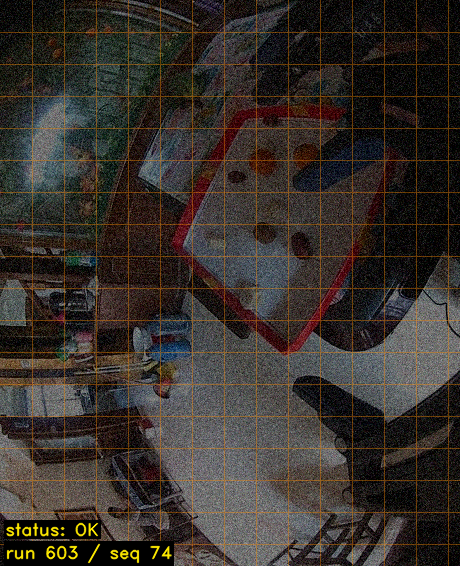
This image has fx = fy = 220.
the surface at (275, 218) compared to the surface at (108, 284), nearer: the surface at (275, 218)
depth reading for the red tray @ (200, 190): 325 millimeters
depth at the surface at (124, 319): 1509 millimeters
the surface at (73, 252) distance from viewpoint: 1145 millimeters
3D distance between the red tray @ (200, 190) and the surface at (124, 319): 1476 millimeters
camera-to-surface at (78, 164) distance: 931 millimeters
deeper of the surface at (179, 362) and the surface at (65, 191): the surface at (179, 362)
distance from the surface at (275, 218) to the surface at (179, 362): 1863 millimeters
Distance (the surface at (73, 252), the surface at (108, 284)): 336 millimeters
